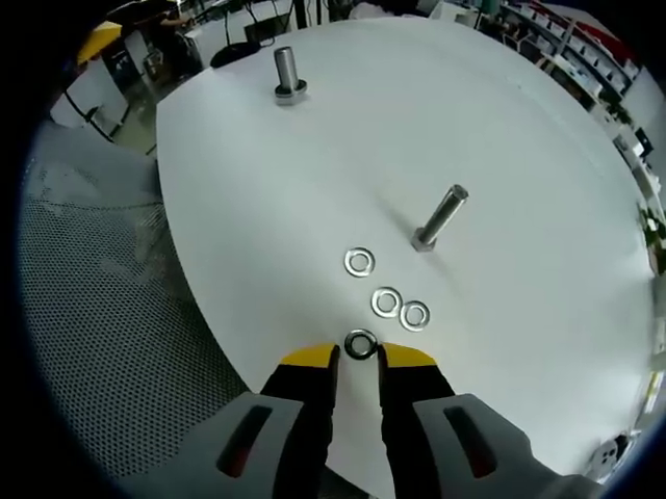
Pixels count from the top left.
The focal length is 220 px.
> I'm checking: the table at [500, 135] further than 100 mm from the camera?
Yes.
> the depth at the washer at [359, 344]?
126 mm.
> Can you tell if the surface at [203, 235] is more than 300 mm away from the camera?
No.
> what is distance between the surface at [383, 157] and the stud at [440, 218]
89 mm.
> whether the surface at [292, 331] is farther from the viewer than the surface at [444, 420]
Yes.
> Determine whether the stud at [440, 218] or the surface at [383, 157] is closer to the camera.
The stud at [440, 218].
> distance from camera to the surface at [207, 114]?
211 mm.
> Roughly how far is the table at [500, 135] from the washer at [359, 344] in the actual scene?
268 mm.
